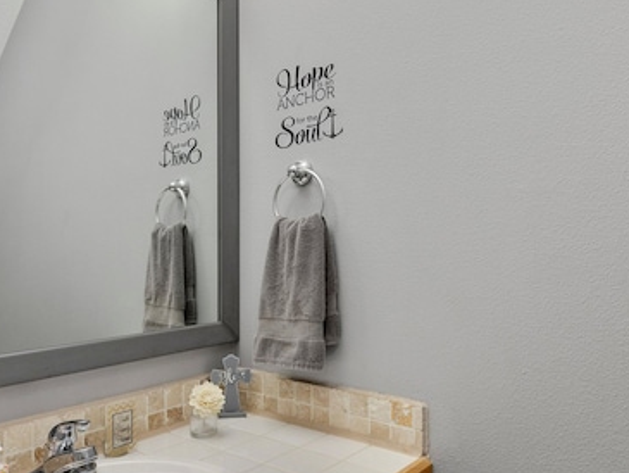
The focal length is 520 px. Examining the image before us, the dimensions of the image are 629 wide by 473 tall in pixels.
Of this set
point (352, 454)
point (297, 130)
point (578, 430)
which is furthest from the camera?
point (297, 130)

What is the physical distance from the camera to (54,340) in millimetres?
1070

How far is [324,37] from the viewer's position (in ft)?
4.19

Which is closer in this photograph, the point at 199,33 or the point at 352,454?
the point at 352,454

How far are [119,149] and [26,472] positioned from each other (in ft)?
2.45

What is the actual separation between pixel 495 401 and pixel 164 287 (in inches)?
32.0

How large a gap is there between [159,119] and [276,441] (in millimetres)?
861

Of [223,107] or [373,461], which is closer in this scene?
[373,461]

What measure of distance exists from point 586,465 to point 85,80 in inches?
51.1

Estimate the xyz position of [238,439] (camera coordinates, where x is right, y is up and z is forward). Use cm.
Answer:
(-18, -48, 121)

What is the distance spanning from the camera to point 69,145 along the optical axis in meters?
1.17

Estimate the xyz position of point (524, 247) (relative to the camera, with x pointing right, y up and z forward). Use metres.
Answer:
(0.39, -0.02, 0.99)

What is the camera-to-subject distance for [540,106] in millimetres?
982

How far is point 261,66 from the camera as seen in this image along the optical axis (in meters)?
1.41

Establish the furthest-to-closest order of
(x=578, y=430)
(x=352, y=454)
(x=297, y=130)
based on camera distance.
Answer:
(x=297, y=130)
(x=352, y=454)
(x=578, y=430)

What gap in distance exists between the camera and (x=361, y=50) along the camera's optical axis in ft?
3.98

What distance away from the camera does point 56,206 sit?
44.2 inches

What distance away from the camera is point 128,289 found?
1243mm

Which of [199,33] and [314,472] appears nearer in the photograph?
[314,472]

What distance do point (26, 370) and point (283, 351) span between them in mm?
556

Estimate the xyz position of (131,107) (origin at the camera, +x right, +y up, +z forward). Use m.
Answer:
(-0.47, 0.33, 1.30)

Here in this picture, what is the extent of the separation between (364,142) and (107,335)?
74cm

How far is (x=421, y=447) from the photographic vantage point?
109 centimetres
